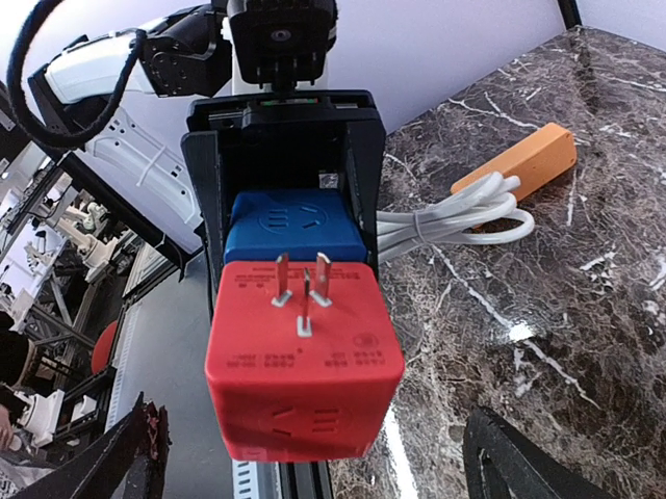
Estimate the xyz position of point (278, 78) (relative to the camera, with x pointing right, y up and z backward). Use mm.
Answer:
(-19, 71, -136)

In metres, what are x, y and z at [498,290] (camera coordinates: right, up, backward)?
(0.171, -0.039, -0.317)

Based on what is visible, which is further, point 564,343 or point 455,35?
point 455,35

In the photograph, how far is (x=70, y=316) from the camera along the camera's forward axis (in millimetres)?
2994

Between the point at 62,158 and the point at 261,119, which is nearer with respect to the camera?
the point at 261,119

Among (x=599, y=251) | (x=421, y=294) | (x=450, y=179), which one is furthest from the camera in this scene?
(x=450, y=179)

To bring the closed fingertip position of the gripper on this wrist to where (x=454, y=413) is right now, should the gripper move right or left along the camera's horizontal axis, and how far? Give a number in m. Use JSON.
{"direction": "right", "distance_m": 0.112}

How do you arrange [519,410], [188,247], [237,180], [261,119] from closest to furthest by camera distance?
[261,119]
[237,180]
[519,410]
[188,247]

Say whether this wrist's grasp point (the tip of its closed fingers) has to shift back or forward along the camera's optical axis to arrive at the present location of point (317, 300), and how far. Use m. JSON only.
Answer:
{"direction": "forward", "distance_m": 0.030}

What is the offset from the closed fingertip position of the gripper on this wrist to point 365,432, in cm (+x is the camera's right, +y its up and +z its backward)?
(1.5, -1.3, -2.1)

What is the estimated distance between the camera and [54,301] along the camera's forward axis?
2.955 meters

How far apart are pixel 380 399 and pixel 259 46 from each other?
0.130 metres

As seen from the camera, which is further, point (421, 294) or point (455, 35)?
point (455, 35)

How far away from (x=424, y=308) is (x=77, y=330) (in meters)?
3.695

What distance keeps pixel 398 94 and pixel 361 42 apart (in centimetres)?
11.5

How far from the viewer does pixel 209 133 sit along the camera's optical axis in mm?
157

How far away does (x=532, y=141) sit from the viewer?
327mm

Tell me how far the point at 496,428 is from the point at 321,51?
0.139 meters

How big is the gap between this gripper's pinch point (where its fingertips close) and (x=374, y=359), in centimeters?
2.6

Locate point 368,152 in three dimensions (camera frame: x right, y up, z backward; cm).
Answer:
(2.2, 4.7, -16.4)

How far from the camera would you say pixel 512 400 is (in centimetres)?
24.7

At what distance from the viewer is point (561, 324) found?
0.847ft

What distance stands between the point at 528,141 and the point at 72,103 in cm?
51.1

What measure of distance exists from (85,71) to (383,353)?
1.181 ft

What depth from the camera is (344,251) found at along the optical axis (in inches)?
5.78

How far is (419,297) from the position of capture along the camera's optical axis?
1.208 feet

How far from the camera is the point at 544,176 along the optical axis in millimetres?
337
